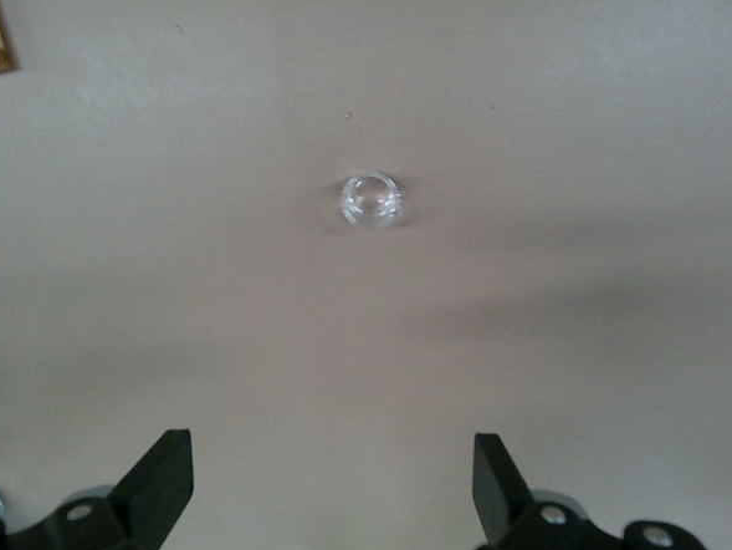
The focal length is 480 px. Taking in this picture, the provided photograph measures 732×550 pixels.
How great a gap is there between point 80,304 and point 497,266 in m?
0.428

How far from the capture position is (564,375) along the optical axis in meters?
0.507

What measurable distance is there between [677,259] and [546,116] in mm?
196

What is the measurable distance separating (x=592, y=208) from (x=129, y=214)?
17.62 inches

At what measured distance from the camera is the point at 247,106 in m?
0.437

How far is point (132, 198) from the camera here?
0.463 metres

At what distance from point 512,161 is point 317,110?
0.187 meters

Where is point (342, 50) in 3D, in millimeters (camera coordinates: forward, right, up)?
(422, -21, 199)

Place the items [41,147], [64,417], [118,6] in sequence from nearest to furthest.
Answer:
[118,6] → [41,147] → [64,417]

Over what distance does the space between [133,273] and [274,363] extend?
16.9 centimetres

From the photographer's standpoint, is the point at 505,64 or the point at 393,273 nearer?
the point at 505,64

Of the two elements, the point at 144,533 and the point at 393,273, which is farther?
the point at 393,273

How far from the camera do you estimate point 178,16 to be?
1.367ft

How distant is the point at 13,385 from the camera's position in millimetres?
523

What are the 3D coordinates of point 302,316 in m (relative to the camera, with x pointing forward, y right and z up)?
(0.494, -0.065, -0.043)

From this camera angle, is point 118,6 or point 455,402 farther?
point 455,402

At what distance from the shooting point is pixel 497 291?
1.583 feet

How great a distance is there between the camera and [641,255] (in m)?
0.469

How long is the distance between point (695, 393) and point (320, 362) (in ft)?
1.320

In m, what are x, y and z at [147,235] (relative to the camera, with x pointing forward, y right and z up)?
(0.473, -0.216, 0.039)

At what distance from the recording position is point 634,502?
1.806ft

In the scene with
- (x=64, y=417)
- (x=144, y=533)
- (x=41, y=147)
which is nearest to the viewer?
(x=144, y=533)

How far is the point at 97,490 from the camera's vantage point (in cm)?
55.2
